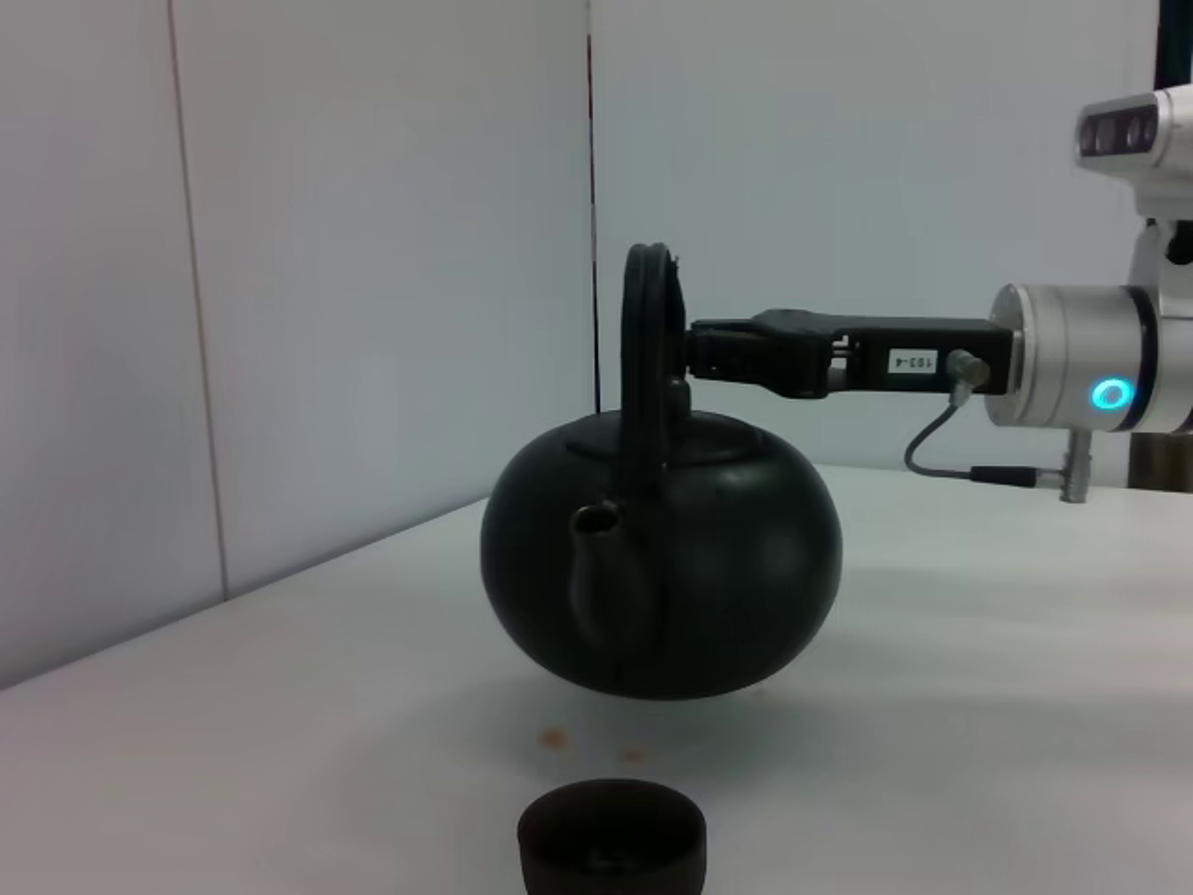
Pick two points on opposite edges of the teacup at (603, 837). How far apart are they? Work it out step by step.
Physical size ≈ 5.0 cm
Edges: (517, 837), (705, 837)
Apparent size = 705 - 517 = 188 px
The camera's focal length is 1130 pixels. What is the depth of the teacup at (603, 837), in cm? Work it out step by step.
Depth = focal length * physical size / apparent size = 1130 * 5.0 / 188 = 30.1 cm
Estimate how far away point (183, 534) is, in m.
0.59
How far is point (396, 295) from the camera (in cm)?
72.0
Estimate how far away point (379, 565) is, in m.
0.67
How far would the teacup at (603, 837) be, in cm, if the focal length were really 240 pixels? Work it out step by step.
Depth = focal length * physical size / apparent size = 240 * 5.0 / 188 = 6.4 cm
